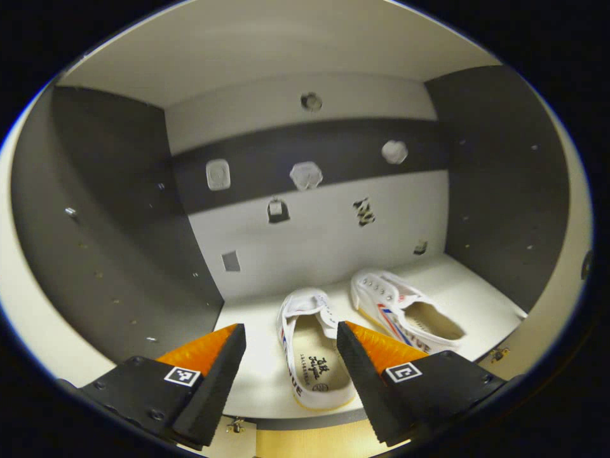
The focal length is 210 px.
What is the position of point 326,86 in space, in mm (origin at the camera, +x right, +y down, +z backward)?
(43, -256, -247)

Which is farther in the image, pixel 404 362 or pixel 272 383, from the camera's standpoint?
pixel 272 383

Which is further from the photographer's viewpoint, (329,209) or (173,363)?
(329,209)

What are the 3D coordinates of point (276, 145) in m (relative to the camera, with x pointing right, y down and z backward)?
(-0.040, -0.139, -0.271)

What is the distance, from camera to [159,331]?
14.4cm

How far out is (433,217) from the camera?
353 millimetres

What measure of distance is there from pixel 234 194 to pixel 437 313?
33.2 cm

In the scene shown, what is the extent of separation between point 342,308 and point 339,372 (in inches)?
5.27

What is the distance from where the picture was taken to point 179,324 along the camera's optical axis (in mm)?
185

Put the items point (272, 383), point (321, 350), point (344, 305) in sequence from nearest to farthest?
1. point (272, 383)
2. point (321, 350)
3. point (344, 305)

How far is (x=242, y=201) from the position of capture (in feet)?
0.957

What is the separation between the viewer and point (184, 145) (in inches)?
9.67

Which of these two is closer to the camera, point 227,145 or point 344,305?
point 227,145

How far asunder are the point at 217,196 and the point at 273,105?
18.2 cm

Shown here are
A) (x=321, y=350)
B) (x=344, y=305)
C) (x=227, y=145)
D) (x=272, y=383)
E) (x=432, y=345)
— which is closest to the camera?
(x=432, y=345)

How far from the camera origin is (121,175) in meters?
0.136

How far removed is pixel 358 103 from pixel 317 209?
0.708 feet

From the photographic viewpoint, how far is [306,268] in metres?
0.346

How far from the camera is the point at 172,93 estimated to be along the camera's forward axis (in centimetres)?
18.9

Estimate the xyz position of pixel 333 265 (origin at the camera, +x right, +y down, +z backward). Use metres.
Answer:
(0.051, 0.073, -0.352)

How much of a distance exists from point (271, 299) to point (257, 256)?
3.81 inches

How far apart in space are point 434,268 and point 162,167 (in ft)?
1.686

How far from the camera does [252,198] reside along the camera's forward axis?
11.52 inches
